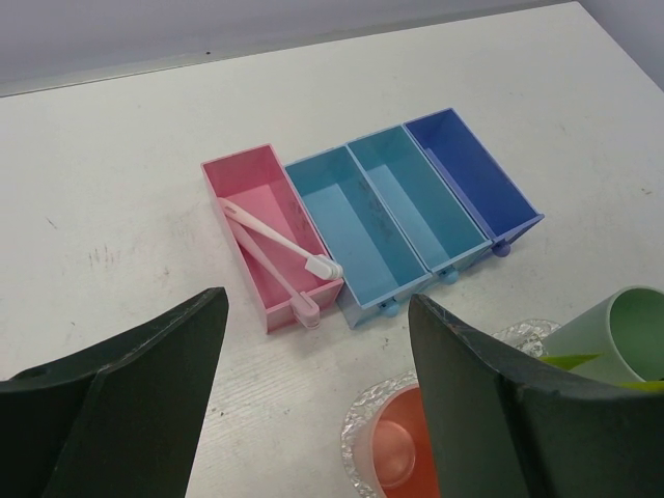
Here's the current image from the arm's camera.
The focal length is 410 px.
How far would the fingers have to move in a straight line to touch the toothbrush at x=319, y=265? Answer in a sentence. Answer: The toothbrush at x=319, y=265 is 204 millimeters away.
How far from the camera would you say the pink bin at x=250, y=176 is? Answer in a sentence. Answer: It's about 449 millimeters away.
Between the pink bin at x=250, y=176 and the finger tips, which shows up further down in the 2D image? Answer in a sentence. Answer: The finger tips are further down in the 2D image.
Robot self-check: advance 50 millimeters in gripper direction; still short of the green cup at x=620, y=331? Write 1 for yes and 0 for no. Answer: 1
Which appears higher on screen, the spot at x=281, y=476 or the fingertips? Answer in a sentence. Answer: In the picture, the fingertips appear higher than the spot at x=281, y=476.
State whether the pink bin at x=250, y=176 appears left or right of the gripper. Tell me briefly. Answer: Left, as far as I can tell.
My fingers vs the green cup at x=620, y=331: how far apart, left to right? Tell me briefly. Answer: Roughly 277 millimeters right.
